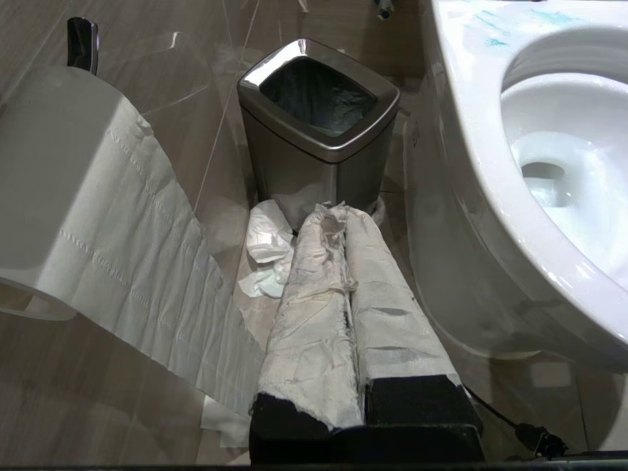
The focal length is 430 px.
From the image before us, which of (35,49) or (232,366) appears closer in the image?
(35,49)

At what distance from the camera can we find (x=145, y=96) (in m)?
0.398

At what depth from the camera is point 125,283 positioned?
0.697 ft

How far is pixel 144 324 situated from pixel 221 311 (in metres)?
0.147

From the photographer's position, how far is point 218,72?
610mm

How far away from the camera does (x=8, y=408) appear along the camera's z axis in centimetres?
25.4

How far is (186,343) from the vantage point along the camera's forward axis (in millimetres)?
302

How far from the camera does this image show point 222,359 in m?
0.390

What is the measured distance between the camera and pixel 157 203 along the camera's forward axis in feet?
0.780

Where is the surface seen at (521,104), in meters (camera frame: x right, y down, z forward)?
(0.270, -0.170, 0.565)

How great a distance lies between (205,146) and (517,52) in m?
0.404

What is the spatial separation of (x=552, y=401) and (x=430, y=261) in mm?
294

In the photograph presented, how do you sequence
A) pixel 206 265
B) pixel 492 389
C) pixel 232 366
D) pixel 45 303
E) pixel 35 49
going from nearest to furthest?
1. pixel 45 303
2. pixel 35 49
3. pixel 206 265
4. pixel 232 366
5. pixel 492 389

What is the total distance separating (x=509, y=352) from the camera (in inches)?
28.11

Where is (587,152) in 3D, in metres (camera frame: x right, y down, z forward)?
(0.392, -0.119, 0.620)

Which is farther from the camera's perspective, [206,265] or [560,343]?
[560,343]

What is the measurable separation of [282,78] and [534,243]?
0.499 meters

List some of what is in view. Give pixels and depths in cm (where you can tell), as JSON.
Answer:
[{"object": "toilet paper roll", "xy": [43, 196], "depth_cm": 16.9}, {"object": "steel bin", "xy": [318, 123]}]
